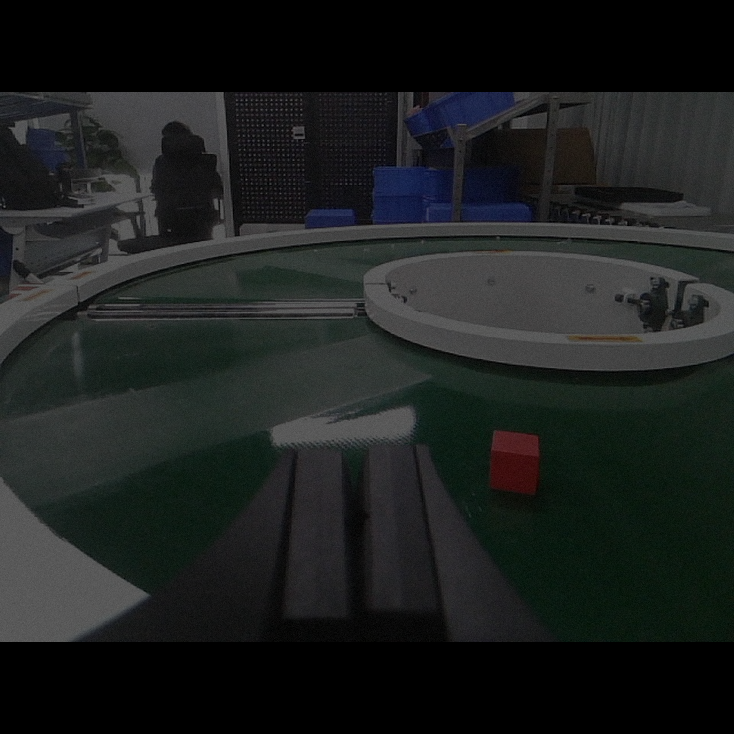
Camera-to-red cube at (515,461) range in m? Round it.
Seen from the camera, the red cube at (515,461) lies at a depth of 0.44 m.
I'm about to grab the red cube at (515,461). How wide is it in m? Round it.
To fit around the red cube at (515,461), the fingers should spread 0.04 m.
